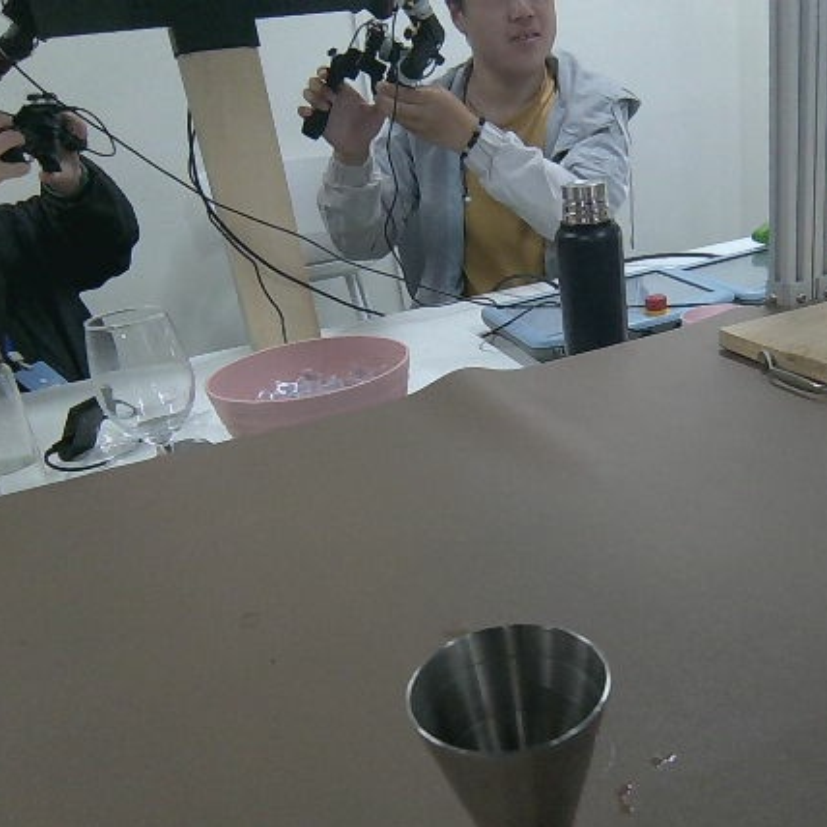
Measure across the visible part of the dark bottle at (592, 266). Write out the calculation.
Physical size: about 6.6 cm
Edge pixels: (560, 269), (623, 264)
Size in the image = sqrt((623 - 560)^2 + (269 - 264)^2) = 63 px
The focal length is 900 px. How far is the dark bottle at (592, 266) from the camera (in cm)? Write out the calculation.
Distance from the camera = focal length * physical size / size in the image = 900 * 6.6 / 63 = 94.3 cm
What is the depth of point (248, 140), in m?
1.169
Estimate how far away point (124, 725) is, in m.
0.394
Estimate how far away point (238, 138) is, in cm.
116.3
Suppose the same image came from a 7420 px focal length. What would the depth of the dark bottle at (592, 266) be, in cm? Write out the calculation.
Distance from the camera = focal length * physical size / size in the image = 7420 * 6.6 / 63 = 777.3 cm
